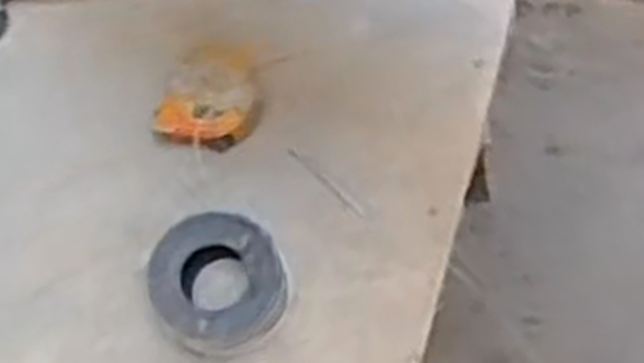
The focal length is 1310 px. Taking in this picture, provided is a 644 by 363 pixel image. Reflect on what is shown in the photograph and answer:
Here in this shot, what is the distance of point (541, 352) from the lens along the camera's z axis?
1.353 metres

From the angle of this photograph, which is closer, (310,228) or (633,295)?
(310,228)

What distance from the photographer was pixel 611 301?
1362 millimetres

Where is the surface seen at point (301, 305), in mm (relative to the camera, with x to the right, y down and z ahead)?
(-13, 80, 854)

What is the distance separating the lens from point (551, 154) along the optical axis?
1.427 m

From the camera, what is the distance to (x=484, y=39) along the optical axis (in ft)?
2.914

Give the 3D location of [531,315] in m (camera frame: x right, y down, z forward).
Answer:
(0.220, 0.141, 1.366)

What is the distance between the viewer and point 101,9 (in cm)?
93.2

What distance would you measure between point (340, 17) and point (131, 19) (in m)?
0.148

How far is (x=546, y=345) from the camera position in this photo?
1.354 metres

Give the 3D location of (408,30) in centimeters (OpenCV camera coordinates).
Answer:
(6.1, -10.5, 91.0)

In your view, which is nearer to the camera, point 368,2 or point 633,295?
point 368,2

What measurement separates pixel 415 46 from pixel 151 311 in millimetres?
254

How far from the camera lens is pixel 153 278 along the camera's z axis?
823 mm

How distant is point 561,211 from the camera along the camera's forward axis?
1.406m

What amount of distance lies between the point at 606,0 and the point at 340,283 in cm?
74.3

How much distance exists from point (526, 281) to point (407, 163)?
54.2 cm

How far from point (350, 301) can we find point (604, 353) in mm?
572

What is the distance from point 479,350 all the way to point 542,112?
0.280 m

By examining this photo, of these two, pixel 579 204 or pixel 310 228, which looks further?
pixel 579 204

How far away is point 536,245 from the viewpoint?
4.568 ft
